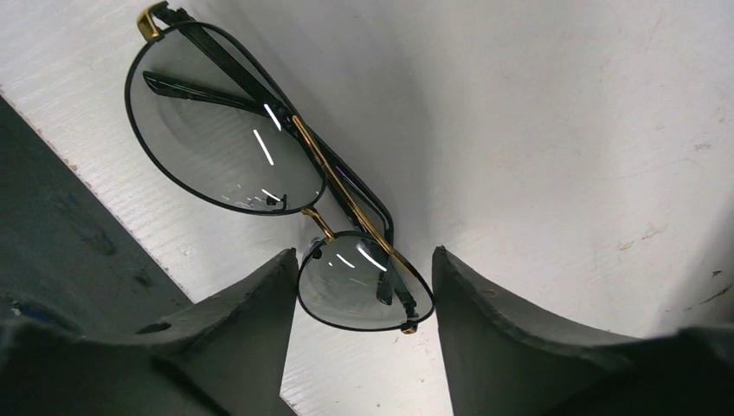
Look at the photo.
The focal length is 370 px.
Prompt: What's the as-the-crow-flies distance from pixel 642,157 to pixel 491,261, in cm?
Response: Approximately 7.6cm.

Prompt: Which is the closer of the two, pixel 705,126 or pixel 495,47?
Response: The nearer one is pixel 495,47.

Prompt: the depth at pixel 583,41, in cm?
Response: Looks like 13.2cm.

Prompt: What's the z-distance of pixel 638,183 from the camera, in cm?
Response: 16.2cm.

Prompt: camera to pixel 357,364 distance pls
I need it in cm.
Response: Looks like 19.0cm.

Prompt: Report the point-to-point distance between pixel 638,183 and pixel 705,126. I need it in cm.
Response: ~3.2cm

